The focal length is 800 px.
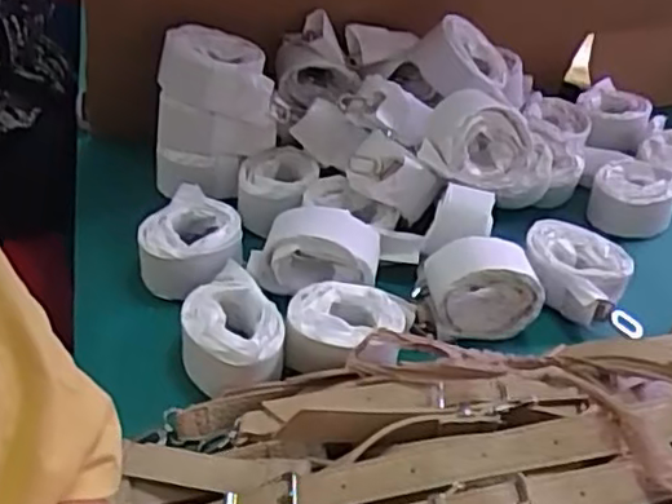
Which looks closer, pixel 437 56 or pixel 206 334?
pixel 206 334

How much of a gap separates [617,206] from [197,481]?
514mm

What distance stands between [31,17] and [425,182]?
1.991 ft

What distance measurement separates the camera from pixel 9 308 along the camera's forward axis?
1.052ft

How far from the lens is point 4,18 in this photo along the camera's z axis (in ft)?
3.149

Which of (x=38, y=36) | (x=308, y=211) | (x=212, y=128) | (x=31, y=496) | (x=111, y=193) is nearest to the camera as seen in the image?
(x=31, y=496)

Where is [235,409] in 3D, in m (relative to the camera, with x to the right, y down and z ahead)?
(-0.071, 0.111, 0.561)

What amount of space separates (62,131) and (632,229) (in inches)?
30.16

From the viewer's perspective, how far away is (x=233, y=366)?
0.562 meters

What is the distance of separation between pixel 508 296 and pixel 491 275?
0.031m

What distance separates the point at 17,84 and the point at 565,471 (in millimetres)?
872

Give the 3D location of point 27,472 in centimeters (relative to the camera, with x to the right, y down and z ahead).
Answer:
(-12.8, 9.2, 32.8)

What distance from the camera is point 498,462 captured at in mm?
437

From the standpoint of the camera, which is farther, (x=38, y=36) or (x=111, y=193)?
(x=38, y=36)

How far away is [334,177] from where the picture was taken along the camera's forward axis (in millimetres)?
762

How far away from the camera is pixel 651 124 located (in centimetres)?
91.2

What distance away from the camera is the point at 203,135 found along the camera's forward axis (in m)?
0.767

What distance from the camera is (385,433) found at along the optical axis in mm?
484

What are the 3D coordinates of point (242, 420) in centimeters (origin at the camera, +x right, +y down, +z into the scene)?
(-6.4, 11.5, 54.1)

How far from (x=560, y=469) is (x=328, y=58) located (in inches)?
19.81

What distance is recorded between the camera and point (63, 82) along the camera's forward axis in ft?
3.812

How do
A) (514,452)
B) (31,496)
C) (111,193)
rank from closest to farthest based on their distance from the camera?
(31,496) < (514,452) < (111,193)

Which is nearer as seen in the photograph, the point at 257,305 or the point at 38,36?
the point at 257,305
